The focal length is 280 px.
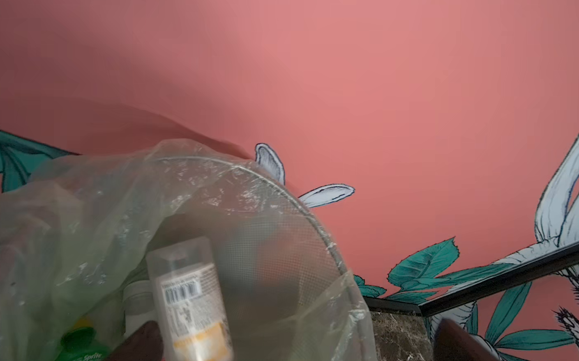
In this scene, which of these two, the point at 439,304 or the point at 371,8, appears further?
the point at 439,304

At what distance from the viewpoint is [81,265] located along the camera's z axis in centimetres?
19.7

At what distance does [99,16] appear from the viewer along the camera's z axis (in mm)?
201

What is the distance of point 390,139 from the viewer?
331 millimetres

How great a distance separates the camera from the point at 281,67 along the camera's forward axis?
247mm

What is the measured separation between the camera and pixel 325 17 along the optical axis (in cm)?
22.1

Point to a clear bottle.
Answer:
(191, 323)

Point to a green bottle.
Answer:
[78,360]

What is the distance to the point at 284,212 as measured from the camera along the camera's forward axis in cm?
29.0

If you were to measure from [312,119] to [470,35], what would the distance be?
162mm

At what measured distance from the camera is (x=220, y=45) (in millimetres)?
228

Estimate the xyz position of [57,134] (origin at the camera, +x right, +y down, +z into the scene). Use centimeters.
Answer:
(-22.2, -4.2, 27.0)

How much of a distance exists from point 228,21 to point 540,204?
58.0 cm

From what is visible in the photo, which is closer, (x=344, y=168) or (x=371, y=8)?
(x=371, y=8)

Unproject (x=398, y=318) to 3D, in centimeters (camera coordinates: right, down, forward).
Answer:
(28.8, 34.1, 72.8)

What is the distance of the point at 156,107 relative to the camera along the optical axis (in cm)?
26.0

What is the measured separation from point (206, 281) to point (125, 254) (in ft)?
0.23

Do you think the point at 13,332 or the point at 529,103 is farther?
the point at 529,103

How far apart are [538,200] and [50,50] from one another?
0.68 meters
